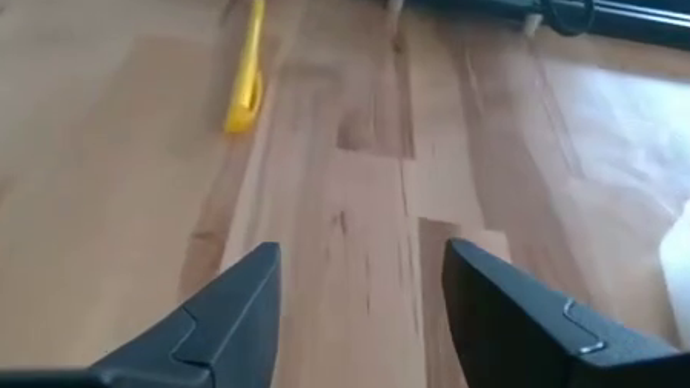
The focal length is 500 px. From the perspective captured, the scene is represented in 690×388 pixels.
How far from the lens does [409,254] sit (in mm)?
230

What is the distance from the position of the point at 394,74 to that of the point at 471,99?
0.051m

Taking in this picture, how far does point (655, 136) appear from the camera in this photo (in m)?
0.330

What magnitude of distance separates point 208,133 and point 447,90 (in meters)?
0.156

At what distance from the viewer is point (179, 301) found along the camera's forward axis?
0.635 feet

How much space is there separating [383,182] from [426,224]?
31 millimetres

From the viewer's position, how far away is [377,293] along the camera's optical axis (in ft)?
0.702

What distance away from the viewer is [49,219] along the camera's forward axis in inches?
8.06

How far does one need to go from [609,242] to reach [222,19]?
26.9 cm

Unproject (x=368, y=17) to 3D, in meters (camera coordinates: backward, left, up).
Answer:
(-0.363, -0.017, 0.130)

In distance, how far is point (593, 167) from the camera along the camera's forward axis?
0.297 m

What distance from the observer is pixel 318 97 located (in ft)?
0.958

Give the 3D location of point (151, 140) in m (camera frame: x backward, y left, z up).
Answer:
(-0.245, 0.099, 0.027)

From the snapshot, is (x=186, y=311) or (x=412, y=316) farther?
(x=412, y=316)

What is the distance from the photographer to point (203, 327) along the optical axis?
6.7 centimetres

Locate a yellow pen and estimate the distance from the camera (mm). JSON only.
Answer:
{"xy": [249, 66], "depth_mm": 285}

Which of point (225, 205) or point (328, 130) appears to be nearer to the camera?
point (225, 205)

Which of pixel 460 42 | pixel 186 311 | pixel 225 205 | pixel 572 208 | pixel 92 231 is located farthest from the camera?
pixel 460 42
